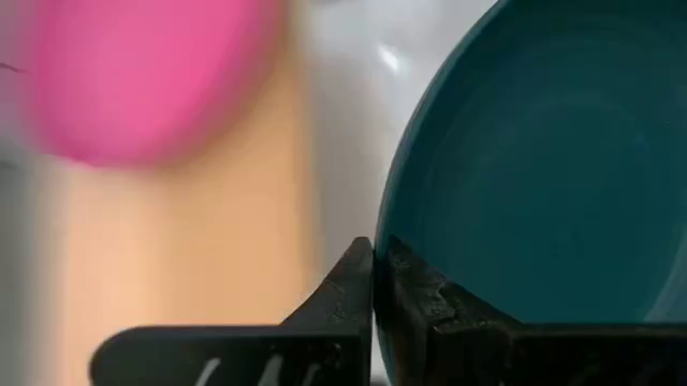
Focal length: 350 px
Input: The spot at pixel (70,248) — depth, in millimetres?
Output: 251 mm
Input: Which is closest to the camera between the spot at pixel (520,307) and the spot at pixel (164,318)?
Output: the spot at pixel (520,307)
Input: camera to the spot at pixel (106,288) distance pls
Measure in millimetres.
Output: 235 mm
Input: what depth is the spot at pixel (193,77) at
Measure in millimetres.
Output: 212 mm
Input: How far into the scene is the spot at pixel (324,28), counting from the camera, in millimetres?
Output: 372 mm
